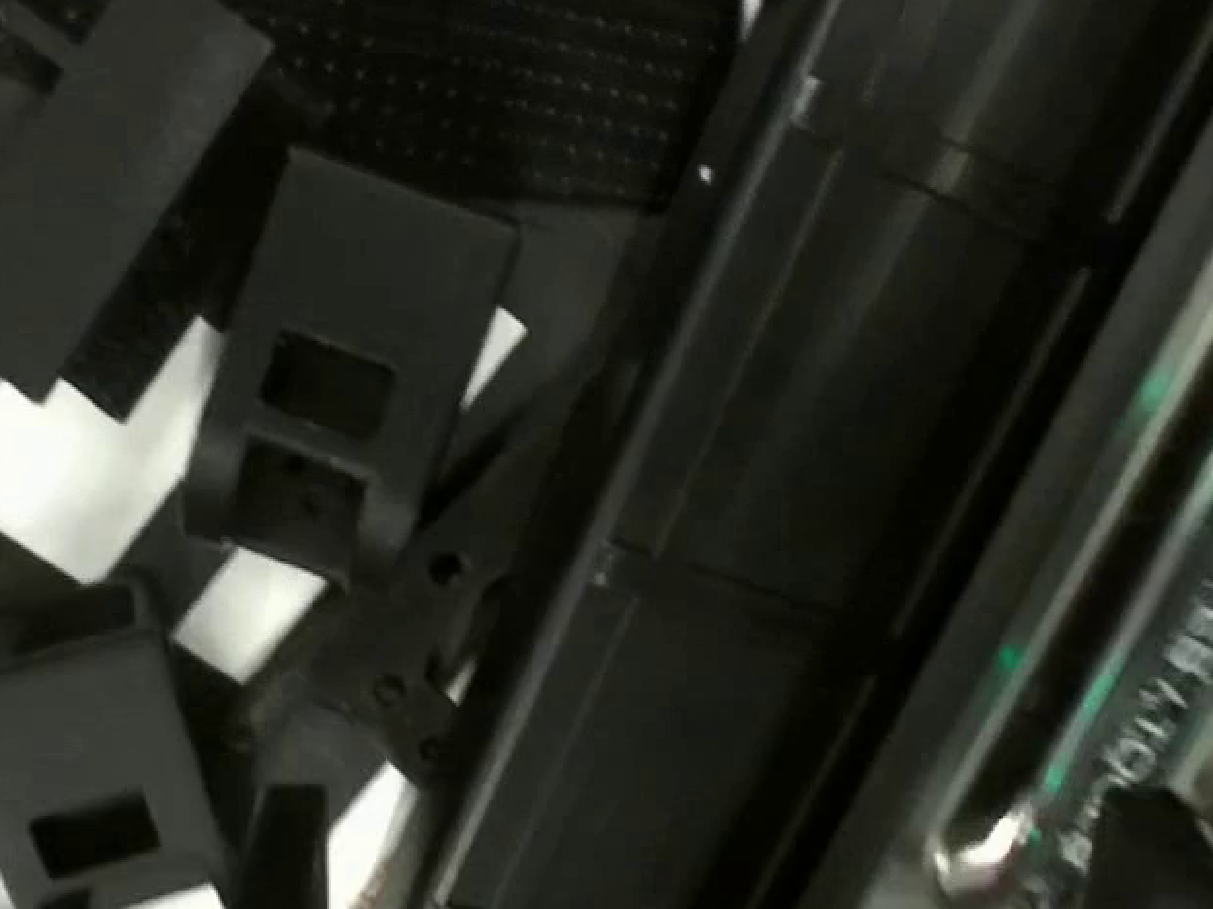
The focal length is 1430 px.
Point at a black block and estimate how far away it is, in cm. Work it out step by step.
Position in the image: (382, 261)
Endpoints: (279, 557), (407, 189)
Span in the image = sqrt((407 - 279)^2 + (557 - 189)^2) = 390 px
Actual span: about 7.5 cm
Distance = focal length * actual span / span in the image = 1430 * 7.5 / 390 = 27.5 cm
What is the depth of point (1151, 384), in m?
0.25
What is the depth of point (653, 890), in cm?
33.5
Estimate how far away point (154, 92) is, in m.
0.25
